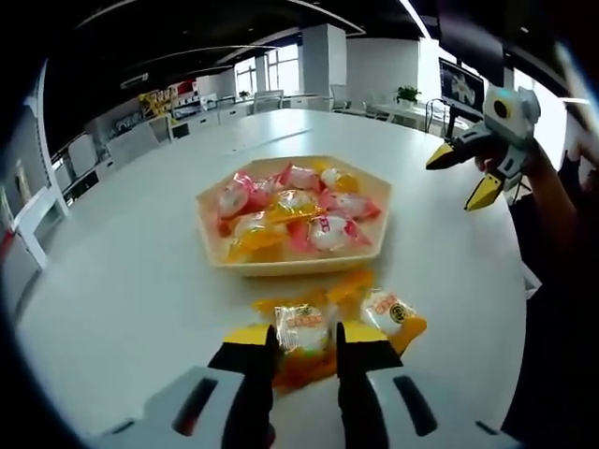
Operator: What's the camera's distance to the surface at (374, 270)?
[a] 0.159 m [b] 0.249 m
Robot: a
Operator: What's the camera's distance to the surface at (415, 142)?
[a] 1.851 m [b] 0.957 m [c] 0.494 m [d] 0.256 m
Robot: c
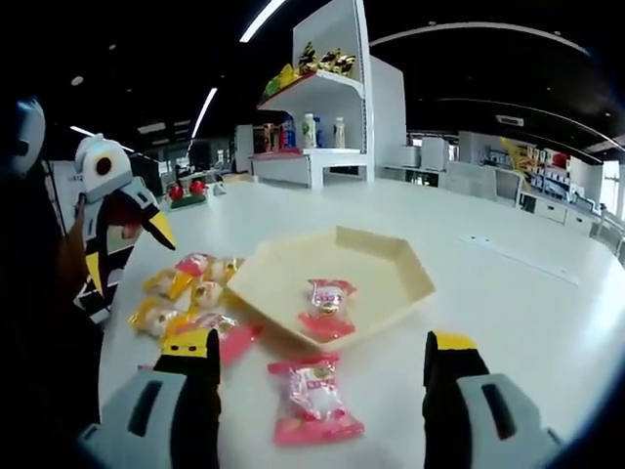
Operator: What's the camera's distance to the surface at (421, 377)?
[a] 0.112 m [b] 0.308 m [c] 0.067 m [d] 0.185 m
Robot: a
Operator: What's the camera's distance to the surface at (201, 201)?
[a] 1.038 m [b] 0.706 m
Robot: b
